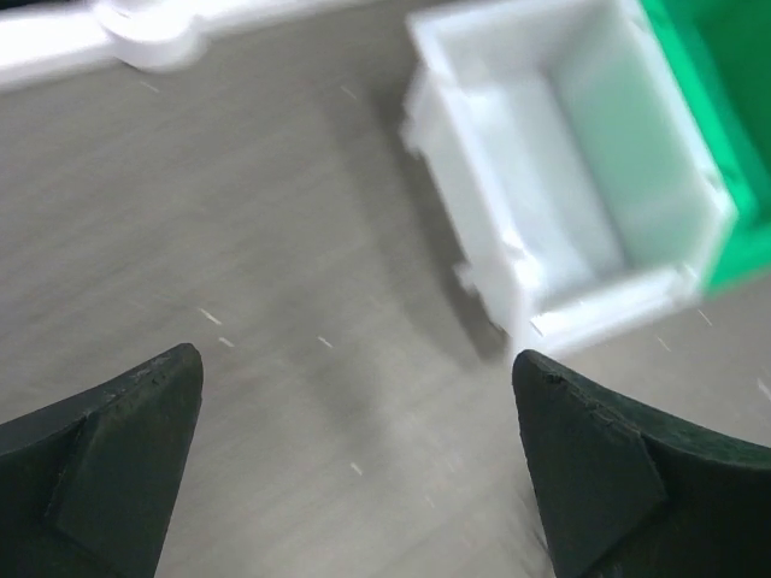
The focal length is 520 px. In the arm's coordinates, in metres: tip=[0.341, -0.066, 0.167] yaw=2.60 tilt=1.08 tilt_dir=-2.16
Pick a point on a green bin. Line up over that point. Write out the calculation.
Green bin: pixel (770, 57)
Spot straight below the gripper: (337, 376)
Gap right in the picture ≈ 0.266 m
Gap up in the picture ≈ 0.195 m
Picture right, in the arm's axes = (cos(yaw), sin(yaw)) = (cos(2.60), sin(2.60)) = (-0.857, 0.516)
Picture up, in the arm's axes = (-sin(yaw), cos(yaw)) = (-0.516, -0.857)
Move = gap right × picture right + gap up × picture up = 0.266 × (-0.857, 0.516) + 0.195 × (-0.516, -0.857) = (-0.329, -0.030) m
Target = tip + move = (0.341, -0.066) + (-0.329, -0.030) = (0.012, -0.096) m
Distance to move = √((-0.329)² + (-0.030)²) = 0.330 m
Lined up before the move (within 0.02 m)? 0.330 ≥ 0.02, so no
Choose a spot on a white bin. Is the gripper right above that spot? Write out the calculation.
White bin: pixel (549, 127)
Spot straight below the gripper: (337, 376)
Gap right in the picture ≈ 0.133 m
Gap up in the picture ≈ 0.157 m
Picture right, in the arm's axes = (cos(yaw), sin(yaw)) = (cos(2.60), sin(2.60)) = (-0.857, 0.516)
Picture up, in the arm's axes = (-sin(yaw), cos(yaw)) = (-0.516, -0.857)
Move = gap right × picture right + gap up × picture up = 0.133 × (-0.857, 0.516) + 0.157 × (-0.516, -0.857) = (-0.195, -0.066) m
Target = tip + move = (0.341, -0.066) + (-0.195, -0.066) = (0.146, -0.132) m
Distance to move = √((-0.195)² + (-0.066)²) = 0.206 m
Lined up (within 0.02 m)? 0.206 ≥ 0.02, so no
